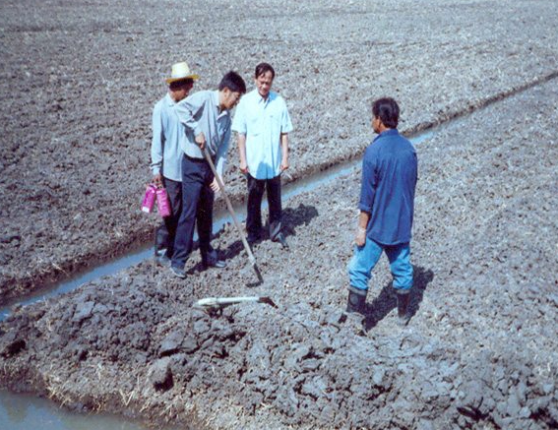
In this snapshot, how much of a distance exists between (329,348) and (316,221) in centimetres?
275

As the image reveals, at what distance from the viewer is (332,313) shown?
4.67m

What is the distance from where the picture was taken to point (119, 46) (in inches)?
694

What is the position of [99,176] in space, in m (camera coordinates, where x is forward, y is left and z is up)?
(8.26, 2.52, 0.54)

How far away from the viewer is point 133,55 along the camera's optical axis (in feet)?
53.8

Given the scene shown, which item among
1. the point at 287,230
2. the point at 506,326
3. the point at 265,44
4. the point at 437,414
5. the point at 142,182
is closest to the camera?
the point at 437,414

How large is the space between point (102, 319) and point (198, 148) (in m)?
1.72

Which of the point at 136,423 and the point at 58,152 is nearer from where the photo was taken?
the point at 136,423

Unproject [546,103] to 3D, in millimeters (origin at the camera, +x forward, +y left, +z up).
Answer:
(11595, -5491, 2281)

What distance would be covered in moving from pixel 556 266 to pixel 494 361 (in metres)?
1.91

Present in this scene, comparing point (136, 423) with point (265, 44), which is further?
point (265, 44)

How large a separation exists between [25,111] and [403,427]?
9.69 metres

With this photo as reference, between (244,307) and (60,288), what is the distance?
8.05 ft

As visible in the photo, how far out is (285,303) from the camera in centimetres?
520

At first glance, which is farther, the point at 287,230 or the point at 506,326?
the point at 287,230

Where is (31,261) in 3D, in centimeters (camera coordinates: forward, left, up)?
(634, 267, -51)

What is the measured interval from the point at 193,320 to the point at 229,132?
6.16ft

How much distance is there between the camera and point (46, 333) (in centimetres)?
506

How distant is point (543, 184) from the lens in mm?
7595

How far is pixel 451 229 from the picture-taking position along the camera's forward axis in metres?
6.47

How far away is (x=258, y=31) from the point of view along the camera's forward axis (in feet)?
66.8

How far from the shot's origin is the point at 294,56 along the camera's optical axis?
16.3m

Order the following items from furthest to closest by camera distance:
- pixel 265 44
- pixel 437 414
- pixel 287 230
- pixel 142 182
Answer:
pixel 265 44 > pixel 142 182 > pixel 287 230 > pixel 437 414
